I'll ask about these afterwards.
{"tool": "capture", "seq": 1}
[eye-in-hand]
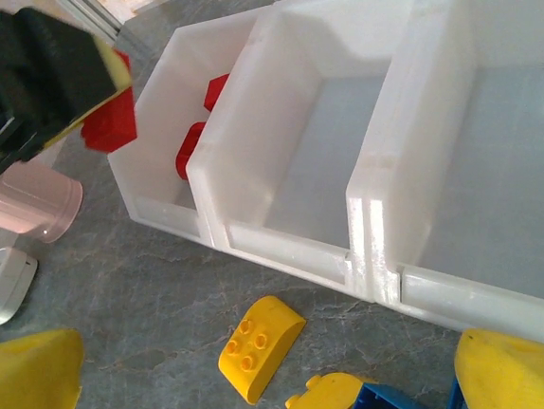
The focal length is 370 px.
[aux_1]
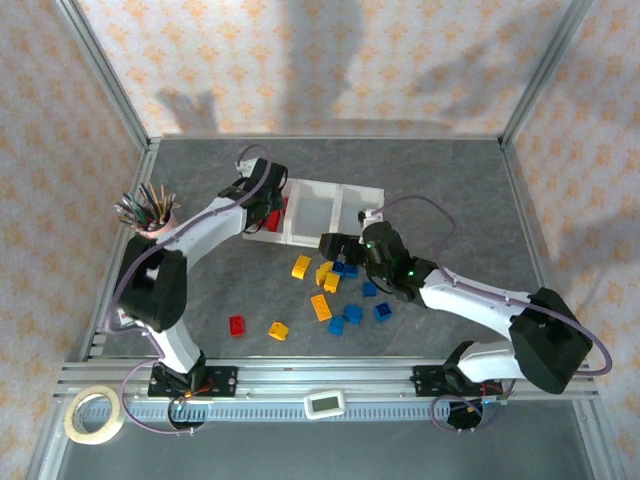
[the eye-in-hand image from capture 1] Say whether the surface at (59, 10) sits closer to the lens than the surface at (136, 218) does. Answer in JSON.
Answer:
{"estimate": false}
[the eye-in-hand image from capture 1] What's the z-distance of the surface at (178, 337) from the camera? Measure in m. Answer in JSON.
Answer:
{"estimate_m": 0.296}
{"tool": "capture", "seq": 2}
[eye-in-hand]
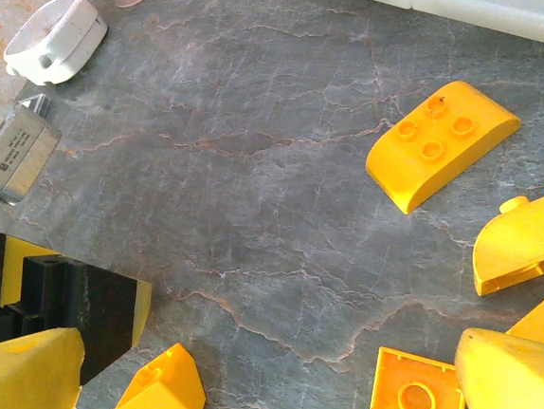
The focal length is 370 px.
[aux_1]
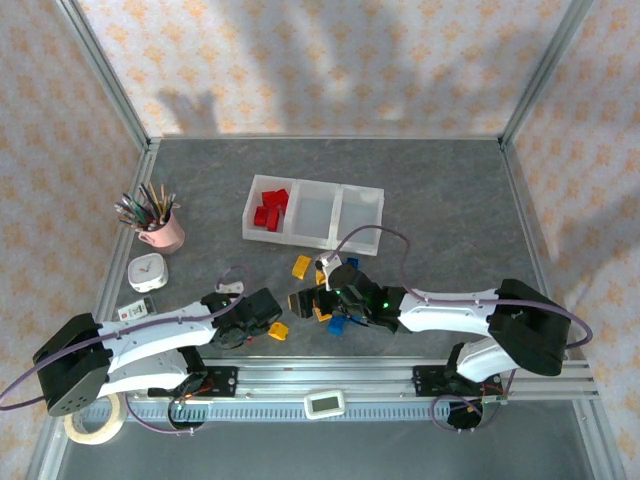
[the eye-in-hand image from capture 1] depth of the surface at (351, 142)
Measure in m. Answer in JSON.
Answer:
{"estimate_m": 0.279}
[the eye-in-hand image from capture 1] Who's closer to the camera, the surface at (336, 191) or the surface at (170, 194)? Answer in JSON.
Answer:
{"estimate": "surface at (336, 191)"}
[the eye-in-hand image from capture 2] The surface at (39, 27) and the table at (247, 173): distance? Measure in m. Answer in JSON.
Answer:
{"estimate_m": 0.326}
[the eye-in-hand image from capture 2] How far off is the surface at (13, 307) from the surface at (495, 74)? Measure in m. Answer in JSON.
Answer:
{"estimate_m": 0.246}
